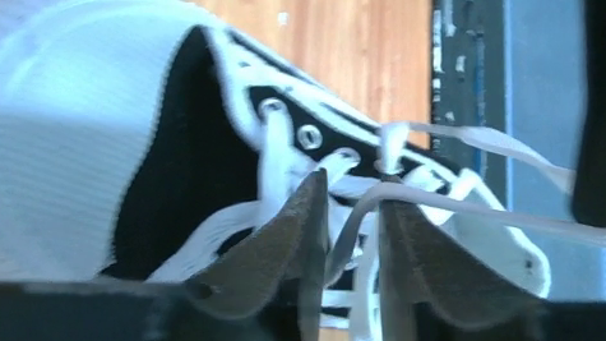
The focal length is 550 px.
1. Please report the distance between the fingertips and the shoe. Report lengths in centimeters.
6.5
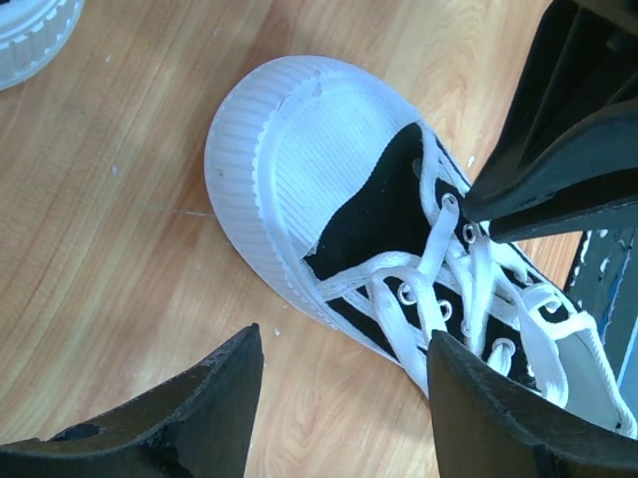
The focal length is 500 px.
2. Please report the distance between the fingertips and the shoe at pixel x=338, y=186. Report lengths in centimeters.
5.6
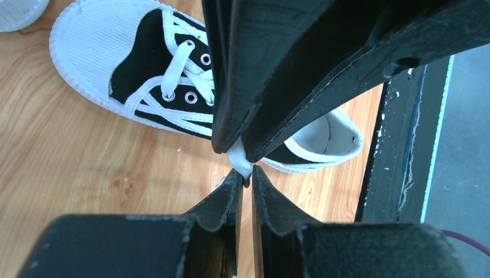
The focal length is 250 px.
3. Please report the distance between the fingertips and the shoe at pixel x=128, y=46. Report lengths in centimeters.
12.1
